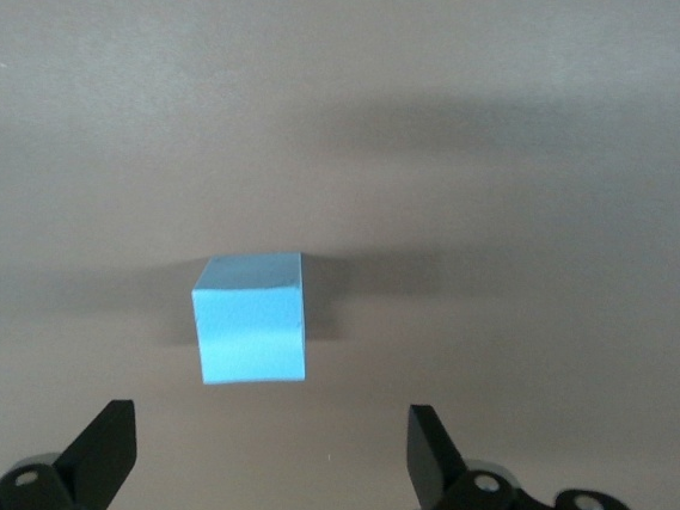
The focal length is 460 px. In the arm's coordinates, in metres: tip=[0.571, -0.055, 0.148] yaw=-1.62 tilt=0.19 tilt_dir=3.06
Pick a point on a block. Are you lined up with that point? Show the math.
Block: at (251, 318)
Where the gripper would land: (283, 323)
Gap right in the picture ≈ -0.017 m
Gap up in the picture ≈ 0.003 m
Picture right, in the arm's axes = (cos(yaw), sin(yaw)) = (cos(-1.62), sin(-1.62)) = (-0.049, -0.999)
Picture up, in the arm's axes = (-sin(yaw), cos(yaw)) = (0.999, -0.049)
Move = gap right · picture right + gap up · picture up = -0.017 · (-0.049, -0.999) + 0.003 · (0.999, -0.049) = (0.004, 0.017) m
Goal = tip + move = (0.571, -0.055) + (0.004, 0.017) = (0.575, -0.038) m
Length of the move = √(0.004² + 0.017²) = 0.017 m
Lined up (within 0.02 m)? 0.017 < 0.02, so yes
